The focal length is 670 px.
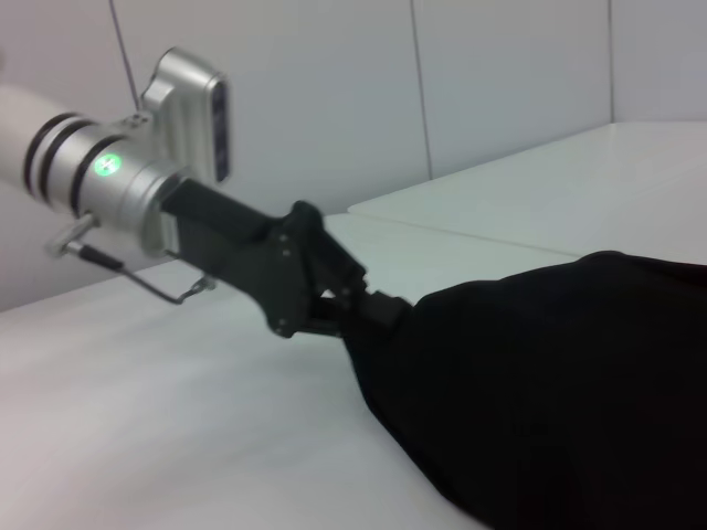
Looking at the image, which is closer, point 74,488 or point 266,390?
point 74,488

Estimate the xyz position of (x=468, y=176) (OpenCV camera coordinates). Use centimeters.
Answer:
(16.1, -13.4, 99.2)

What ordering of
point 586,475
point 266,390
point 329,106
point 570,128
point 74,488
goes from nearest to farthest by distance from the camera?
point 586,475 < point 74,488 < point 266,390 < point 329,106 < point 570,128

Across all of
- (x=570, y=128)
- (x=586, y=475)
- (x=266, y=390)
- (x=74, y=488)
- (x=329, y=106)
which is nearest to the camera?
(x=586, y=475)

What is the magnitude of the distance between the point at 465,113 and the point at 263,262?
722mm

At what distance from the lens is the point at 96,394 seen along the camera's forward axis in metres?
0.478

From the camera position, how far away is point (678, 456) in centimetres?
30.1

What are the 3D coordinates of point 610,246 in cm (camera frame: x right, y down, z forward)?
(21.8, -1.7, 58.8)

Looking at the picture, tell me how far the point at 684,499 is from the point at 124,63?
28.73 inches

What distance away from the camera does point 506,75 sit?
1.047m

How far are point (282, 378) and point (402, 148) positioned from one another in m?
0.600

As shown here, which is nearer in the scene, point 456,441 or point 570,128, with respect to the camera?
point 456,441

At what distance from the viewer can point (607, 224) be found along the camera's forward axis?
0.651 meters

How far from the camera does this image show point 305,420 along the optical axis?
394 millimetres

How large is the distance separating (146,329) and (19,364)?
0.333 feet

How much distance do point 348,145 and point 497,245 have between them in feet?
1.189

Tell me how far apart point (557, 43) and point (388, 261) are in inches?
24.40

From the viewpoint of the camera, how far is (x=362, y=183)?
0.965m

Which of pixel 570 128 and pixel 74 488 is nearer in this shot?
pixel 74 488

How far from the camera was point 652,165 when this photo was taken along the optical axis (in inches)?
33.60

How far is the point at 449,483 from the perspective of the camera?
318 millimetres

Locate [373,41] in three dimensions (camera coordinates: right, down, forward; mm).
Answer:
(18, -311, 926)

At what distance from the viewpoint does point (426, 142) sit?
100.4 centimetres
